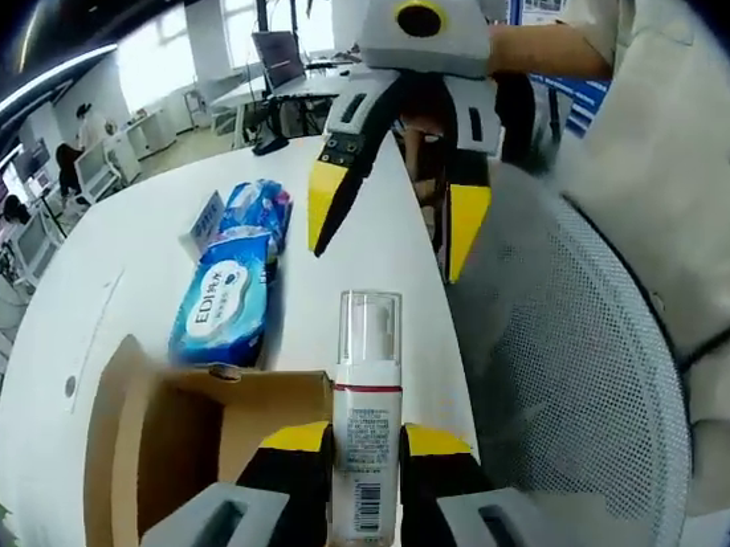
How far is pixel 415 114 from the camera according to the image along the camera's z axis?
161 mm

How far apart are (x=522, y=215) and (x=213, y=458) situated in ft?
1.31

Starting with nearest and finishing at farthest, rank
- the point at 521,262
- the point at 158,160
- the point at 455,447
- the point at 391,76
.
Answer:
1. the point at 455,447
2. the point at 391,76
3. the point at 521,262
4. the point at 158,160

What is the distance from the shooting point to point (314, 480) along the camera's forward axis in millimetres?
63

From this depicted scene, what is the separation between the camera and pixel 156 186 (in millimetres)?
627

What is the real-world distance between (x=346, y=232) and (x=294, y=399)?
25.5cm

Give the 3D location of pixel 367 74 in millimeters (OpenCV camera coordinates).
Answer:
(1, -124, 141)

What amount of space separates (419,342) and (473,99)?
0.23m

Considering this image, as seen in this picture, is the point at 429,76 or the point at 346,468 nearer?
the point at 346,468

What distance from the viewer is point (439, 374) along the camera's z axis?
25.8 cm

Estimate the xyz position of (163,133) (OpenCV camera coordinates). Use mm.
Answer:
(-3038, -2213, 3022)

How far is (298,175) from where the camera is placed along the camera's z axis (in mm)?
537

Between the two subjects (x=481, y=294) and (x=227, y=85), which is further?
(x=227, y=85)

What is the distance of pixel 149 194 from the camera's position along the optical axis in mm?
604

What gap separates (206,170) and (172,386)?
0.64 meters

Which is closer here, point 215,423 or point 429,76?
point 429,76

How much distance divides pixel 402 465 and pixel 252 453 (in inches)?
7.65

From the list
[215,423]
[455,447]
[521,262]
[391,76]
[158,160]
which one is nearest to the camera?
[455,447]

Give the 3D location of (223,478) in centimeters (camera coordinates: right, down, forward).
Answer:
(-13.7, 19.2, 18.6)

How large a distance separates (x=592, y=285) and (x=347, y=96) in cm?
24.6

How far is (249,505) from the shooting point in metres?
0.04

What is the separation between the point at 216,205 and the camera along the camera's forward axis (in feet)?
1.35

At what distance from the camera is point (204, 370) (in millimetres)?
174
